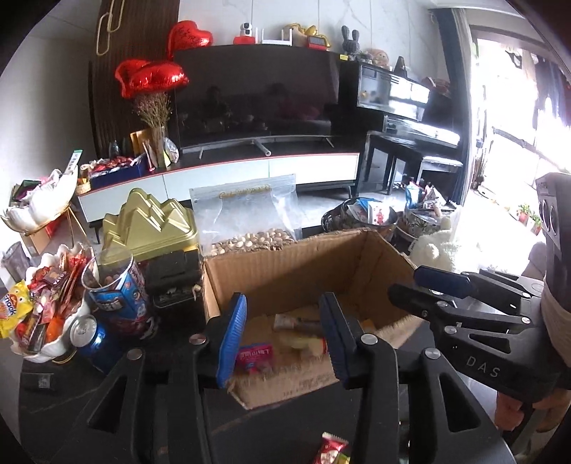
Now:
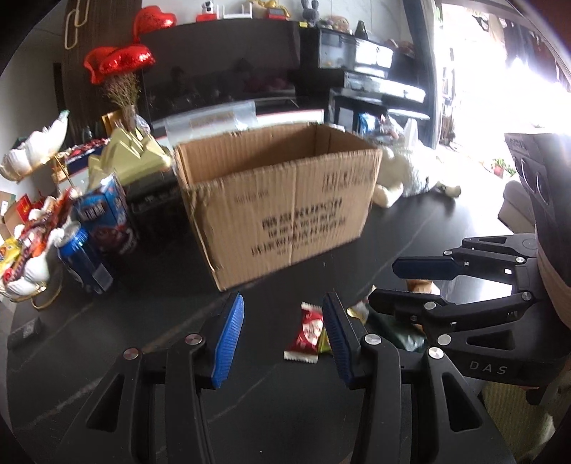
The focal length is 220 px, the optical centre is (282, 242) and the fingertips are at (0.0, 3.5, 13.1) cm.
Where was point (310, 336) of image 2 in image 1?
[325, 462]
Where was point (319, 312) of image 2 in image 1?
[336, 442]
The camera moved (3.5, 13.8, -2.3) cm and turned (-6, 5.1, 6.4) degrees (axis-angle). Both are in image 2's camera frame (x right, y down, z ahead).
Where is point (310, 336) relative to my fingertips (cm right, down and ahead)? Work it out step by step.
Same point in image 1: (325, 462)
Lens distortion: too large to triangulate
Depth ~ 20.7 cm
Right of the camera ~ 2.8 cm
Down from the camera ~ 9.4 cm
From the fingertips = (right, down, depth) - fingertips = (2.8, 9.4, 20.7) - (0.0, 3.5, 13.1) = (2.8, 5.9, 7.6) cm
Between the fingers? no
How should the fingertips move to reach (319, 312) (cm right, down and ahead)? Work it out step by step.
Same point in image 1: (336, 442)
Lens distortion: too large to triangulate
Depth ~ 23.1 cm
Right of the camera ~ 4.1 cm
Down from the camera ~ 7.7 cm
From the fingertips = (right, down, depth) - fingertips = (4.1, 7.7, 23.1) - (0.0, 3.5, 13.1) = (4.1, 4.2, 10.0) cm
Between the fingers? no
